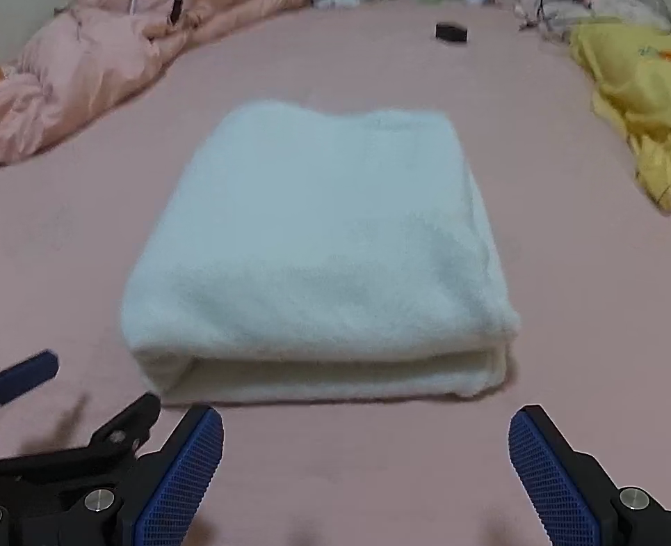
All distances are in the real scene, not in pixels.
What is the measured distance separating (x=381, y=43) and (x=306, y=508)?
0.83 metres

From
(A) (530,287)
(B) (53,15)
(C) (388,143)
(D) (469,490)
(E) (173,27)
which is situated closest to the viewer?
(D) (469,490)

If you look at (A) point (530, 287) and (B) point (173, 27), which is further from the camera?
(B) point (173, 27)

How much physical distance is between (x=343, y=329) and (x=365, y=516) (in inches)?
3.74

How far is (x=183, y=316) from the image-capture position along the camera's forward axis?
21.6 centimetres

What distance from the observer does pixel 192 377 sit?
24.2cm

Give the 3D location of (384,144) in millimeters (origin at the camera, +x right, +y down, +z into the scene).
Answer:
(37, -99, 319)

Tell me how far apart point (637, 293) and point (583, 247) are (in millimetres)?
61

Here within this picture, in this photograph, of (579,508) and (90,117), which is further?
(90,117)

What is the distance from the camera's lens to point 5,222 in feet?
1.43

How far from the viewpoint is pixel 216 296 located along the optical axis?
0.712ft

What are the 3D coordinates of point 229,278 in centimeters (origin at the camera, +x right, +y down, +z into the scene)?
(-5.6, 0.2, 22.0)

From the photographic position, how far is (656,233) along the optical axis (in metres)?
0.31

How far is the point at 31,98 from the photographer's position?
0.58 meters

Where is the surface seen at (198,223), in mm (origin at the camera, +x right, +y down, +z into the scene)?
(-85, -31, 256)

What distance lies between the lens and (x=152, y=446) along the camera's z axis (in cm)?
22.3

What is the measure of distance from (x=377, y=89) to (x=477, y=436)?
50.4 centimetres

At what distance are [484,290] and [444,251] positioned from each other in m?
0.03

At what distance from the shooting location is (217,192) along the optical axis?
11.07 inches

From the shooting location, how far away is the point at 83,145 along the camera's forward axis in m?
0.56

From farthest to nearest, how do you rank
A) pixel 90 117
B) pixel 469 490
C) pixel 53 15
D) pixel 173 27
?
1. pixel 53 15
2. pixel 173 27
3. pixel 90 117
4. pixel 469 490

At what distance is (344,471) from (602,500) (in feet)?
0.52
